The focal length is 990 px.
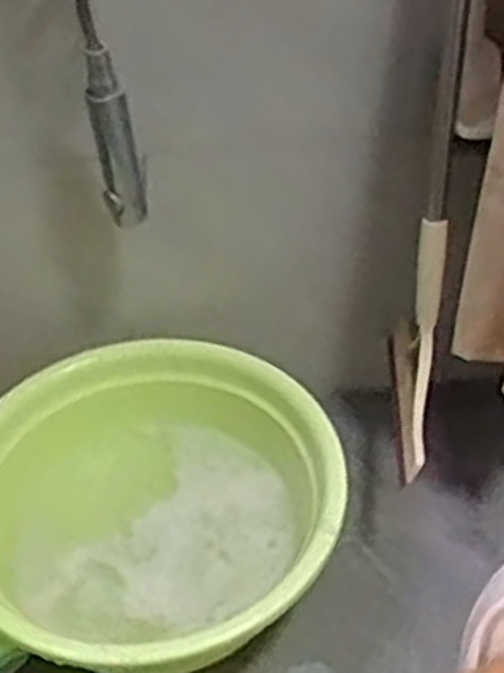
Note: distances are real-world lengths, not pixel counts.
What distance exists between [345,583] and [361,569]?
2.3 centimetres

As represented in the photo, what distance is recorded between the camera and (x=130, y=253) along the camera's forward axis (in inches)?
40.15

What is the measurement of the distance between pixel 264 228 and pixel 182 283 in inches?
4.13

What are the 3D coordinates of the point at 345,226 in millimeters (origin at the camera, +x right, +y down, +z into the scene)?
(98, -115, 1025)

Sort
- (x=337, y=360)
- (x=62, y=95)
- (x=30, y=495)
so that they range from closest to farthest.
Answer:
(x=62, y=95) → (x=30, y=495) → (x=337, y=360)

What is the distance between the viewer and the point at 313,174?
0.992 m

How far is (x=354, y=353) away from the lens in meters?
1.109

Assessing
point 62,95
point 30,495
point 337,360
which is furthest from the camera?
point 337,360

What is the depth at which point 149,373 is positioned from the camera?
103.0cm

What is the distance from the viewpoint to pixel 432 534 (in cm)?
103.1

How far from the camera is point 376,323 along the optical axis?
1.097 meters

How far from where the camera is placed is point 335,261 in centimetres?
105.2

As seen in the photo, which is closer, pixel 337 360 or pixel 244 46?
pixel 244 46

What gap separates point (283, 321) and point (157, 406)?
0.165 m

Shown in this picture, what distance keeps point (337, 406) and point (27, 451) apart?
1.157 feet

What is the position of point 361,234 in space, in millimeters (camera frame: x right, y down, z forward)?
(115, -107, 1032)

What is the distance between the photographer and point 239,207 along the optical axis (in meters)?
1.016

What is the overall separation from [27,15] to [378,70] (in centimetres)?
31.6

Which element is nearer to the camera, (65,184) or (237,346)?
(65,184)

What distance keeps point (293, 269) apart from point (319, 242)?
41 mm

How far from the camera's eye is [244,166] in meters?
0.995

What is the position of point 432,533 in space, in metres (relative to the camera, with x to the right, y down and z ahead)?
(0.188, 0.204, 1.031)

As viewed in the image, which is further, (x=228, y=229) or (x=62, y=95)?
(x=228, y=229)
